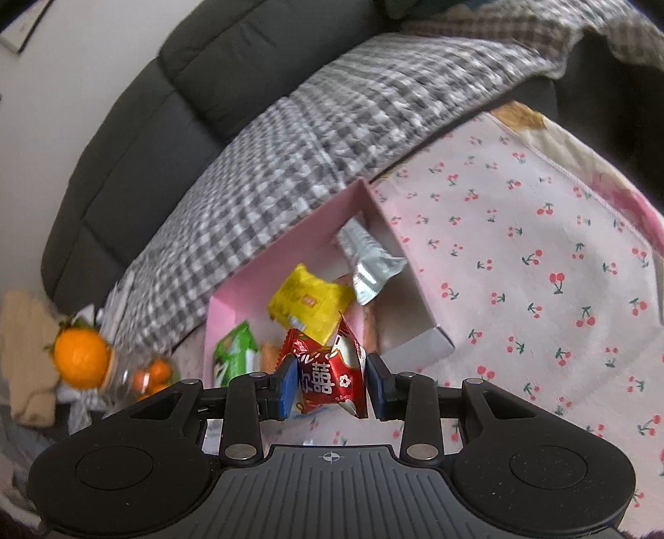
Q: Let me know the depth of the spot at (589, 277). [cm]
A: 16.1 cm
